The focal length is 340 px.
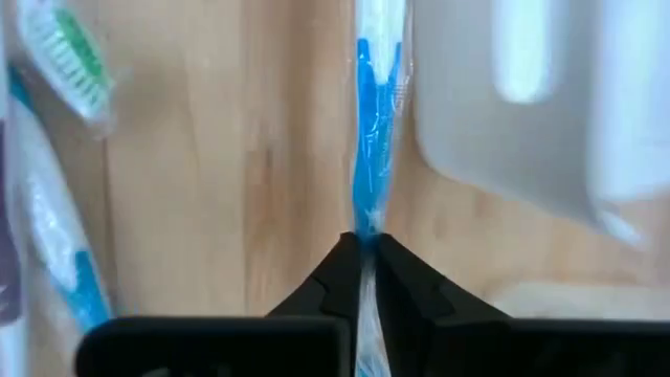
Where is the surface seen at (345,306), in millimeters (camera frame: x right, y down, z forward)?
(2, 21, 62)

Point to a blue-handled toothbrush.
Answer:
(369, 157)

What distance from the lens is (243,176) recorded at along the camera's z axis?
0.416 ft

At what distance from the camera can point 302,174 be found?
0.441ft

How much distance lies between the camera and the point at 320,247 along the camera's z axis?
14.3 cm

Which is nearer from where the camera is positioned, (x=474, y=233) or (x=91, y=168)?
(x=91, y=168)

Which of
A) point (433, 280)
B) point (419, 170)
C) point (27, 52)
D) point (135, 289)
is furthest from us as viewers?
point (419, 170)

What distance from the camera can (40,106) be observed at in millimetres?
102

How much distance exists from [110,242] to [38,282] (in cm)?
2.3

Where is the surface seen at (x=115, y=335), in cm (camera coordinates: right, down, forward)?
(-2.3, 1.5, 3.5)

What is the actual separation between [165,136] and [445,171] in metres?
0.115

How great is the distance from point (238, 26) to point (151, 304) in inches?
4.07

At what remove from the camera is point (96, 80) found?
0.106 metres

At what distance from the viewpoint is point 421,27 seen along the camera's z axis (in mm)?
135

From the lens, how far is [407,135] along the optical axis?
148 millimetres

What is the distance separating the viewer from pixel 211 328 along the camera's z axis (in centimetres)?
3.5

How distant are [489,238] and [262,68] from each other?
13.6 centimetres

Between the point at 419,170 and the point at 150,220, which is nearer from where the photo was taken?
the point at 150,220
